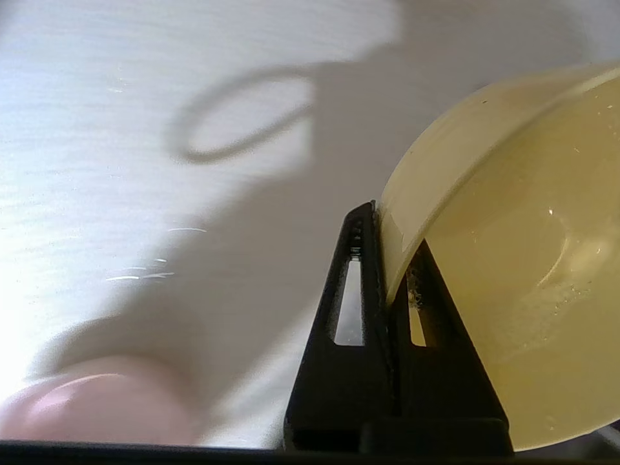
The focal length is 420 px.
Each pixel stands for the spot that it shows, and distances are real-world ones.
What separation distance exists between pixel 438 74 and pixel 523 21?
70mm

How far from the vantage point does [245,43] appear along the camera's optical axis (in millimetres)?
266

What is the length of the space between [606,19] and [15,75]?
397mm

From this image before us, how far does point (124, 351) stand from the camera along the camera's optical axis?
29.5 centimetres

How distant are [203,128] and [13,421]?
0.772 feet

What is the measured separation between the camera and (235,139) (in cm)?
28.1

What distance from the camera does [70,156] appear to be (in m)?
0.274

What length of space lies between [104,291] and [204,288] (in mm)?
65

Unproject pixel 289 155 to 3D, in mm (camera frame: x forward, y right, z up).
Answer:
(287, -14, 52)

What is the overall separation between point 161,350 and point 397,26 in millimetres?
272

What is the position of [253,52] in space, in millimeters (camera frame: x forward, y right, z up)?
(268, -35, 114)

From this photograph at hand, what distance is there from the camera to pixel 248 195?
289 mm

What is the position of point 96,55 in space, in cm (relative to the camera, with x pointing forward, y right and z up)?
(26.1, -12.9, 10.7)

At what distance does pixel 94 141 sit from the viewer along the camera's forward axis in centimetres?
27.3

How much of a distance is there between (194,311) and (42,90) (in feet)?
0.548

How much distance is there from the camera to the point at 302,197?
29.3cm

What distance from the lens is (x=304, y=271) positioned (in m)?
0.299

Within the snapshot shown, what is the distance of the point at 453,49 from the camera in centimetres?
28.4
